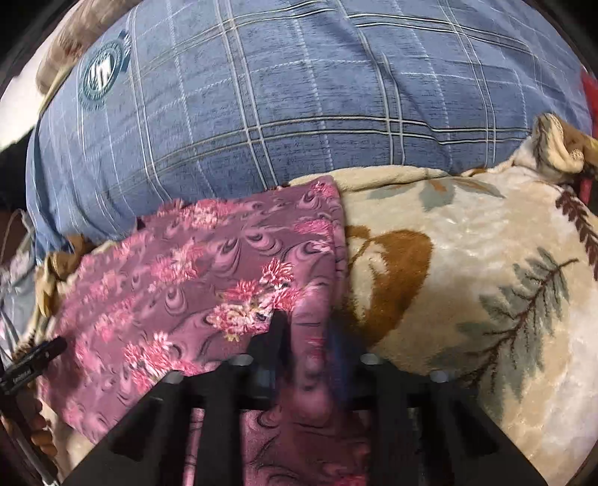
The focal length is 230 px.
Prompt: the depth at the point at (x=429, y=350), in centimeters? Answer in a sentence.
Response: The point at (x=429, y=350) lies at roughly 11.3 cm from the camera.

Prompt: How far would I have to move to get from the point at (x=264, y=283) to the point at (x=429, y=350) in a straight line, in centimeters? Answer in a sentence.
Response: The distance separating the point at (x=264, y=283) and the point at (x=429, y=350) is roughly 11.4 cm.

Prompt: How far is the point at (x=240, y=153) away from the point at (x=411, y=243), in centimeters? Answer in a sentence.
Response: The segment joining the point at (x=240, y=153) and the point at (x=411, y=243) has a length of 20.6 cm.

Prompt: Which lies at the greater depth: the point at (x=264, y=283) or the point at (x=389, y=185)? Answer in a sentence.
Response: Checking the point at (x=264, y=283) against the point at (x=389, y=185), the farther from the camera turns out to be the point at (x=389, y=185).

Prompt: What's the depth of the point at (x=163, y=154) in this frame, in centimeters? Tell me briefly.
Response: The scene depth at the point at (x=163, y=154) is 23.7 cm.

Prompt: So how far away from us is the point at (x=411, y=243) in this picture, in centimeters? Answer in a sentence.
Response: The estimated depth of the point at (x=411, y=243) from the camera is 16.7 cm.

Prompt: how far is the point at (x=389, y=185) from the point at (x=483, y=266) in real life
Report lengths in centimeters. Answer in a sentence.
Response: The Euclidean distance from the point at (x=483, y=266) to the point at (x=389, y=185) measures 13.9 cm.

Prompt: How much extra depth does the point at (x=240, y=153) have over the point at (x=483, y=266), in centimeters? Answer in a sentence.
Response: Depth-wise, the point at (x=240, y=153) exceeds the point at (x=483, y=266) by 10.6 cm.

